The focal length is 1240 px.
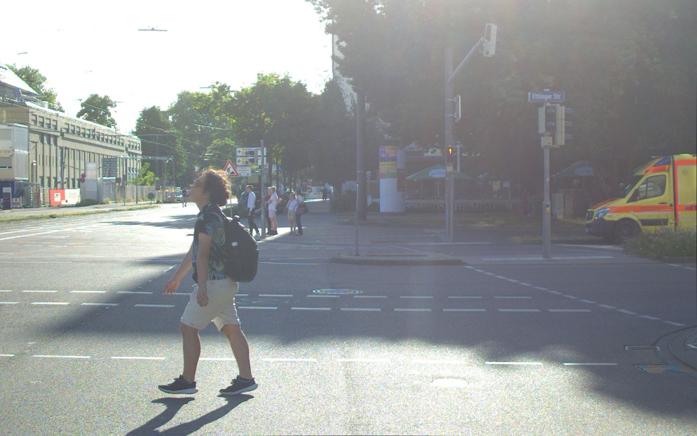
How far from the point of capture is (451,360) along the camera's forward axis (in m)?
12.0

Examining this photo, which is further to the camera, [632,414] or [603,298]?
[603,298]

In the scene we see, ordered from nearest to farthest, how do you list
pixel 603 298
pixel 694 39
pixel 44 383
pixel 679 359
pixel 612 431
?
pixel 612 431 < pixel 44 383 < pixel 679 359 < pixel 603 298 < pixel 694 39

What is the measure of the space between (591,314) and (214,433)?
9.18m

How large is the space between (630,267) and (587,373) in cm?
1263

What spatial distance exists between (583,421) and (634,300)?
381 inches

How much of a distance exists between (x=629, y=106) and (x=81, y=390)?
38.7m

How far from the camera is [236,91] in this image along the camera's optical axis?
3117 inches

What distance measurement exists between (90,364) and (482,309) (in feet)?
23.3

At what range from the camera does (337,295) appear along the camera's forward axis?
61.4ft

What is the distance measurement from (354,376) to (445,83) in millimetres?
36116

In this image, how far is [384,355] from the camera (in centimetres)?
1209

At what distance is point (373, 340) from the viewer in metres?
13.4

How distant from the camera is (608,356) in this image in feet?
40.5

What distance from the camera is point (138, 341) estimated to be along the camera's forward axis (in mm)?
12910

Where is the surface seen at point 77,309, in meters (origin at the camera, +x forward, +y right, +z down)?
(16.08, -3.48, 1.23)

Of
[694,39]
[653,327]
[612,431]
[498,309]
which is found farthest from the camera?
[694,39]

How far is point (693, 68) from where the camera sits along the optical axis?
4240cm

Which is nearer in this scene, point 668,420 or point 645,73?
point 668,420

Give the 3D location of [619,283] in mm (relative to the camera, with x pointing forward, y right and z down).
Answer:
(20595, 4525, 1154)

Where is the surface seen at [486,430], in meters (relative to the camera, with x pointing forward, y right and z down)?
(8.45, 0.95, 1.46)

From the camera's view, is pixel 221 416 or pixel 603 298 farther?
pixel 603 298

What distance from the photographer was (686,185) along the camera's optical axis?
37462mm
